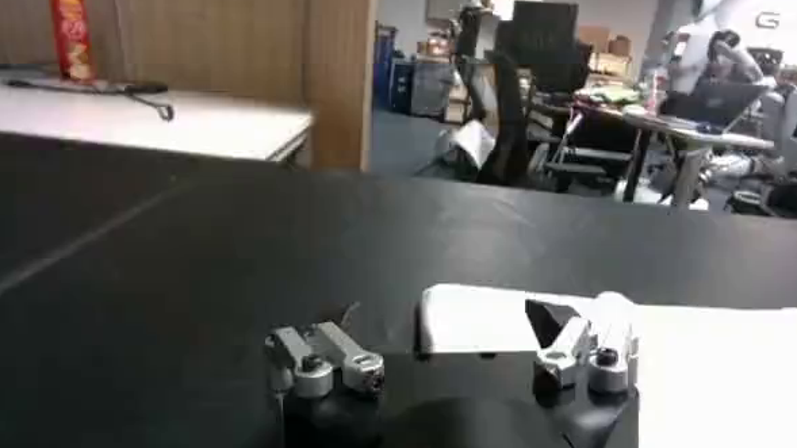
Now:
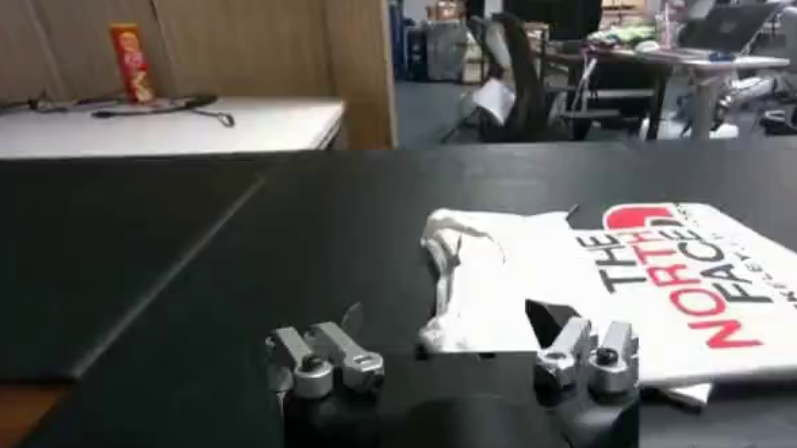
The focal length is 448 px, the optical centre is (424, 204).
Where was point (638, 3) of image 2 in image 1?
[619, 71]
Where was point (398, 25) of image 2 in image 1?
[387, 54]
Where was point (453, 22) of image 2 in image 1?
[442, 60]
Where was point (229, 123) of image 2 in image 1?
[168, 116]
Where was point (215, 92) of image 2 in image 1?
[167, 83]
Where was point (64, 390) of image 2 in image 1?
out of view
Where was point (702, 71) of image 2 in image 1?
[690, 141]
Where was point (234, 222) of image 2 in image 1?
[109, 243]
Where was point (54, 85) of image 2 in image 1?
out of view
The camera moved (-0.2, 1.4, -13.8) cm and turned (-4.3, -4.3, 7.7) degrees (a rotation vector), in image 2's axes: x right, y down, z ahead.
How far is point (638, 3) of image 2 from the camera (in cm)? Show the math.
In image 1: (619, 71)
Lens distortion: small
Corrected for the turn = (619, 71) rotated by (4.3, 4.3, -7.7) degrees = (643, -1)
Disparity in x = 643 − 638 = 5 px, too small to triangulate
Depth by eye ≈ 608.9 cm
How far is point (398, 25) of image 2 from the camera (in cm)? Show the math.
In image 1: (387, 54)
Lens distortion: small
Corrected for the turn = (387, 54) rotated by (4.3, 4.3, -7.7) degrees = (398, 21)
Disparity in y = 21 − 25 = -4 px, too small to triangulate
Depth by eye ≈ 645.4 cm
